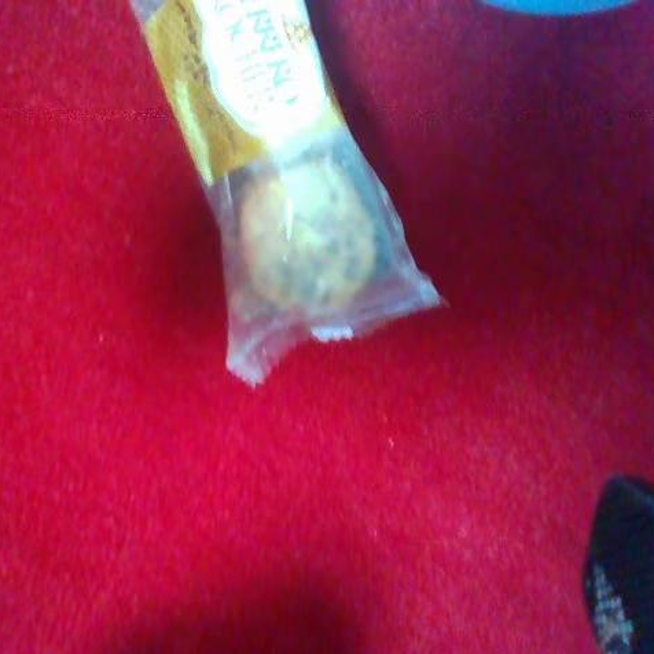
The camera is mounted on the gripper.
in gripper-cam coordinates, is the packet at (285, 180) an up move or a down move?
Up

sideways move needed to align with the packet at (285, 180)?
9 mm to the right

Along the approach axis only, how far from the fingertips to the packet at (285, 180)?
Approximately 80 mm

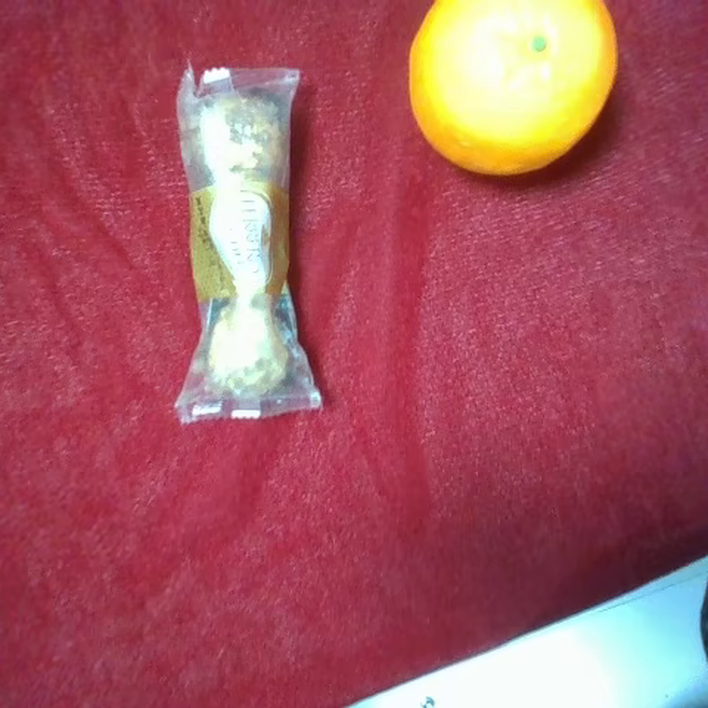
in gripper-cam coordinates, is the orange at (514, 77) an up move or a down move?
Up

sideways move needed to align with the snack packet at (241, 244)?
31 mm to the left

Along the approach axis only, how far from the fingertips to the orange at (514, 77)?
Approximately 224 mm

